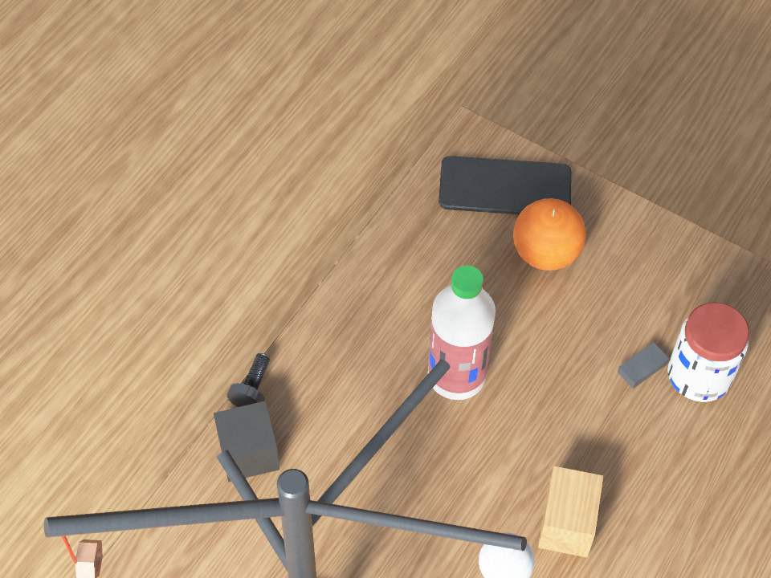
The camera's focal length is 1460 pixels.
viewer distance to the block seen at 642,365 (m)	1.55
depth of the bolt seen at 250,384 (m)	1.52
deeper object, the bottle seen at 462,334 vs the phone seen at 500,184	phone
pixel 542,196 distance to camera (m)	1.67
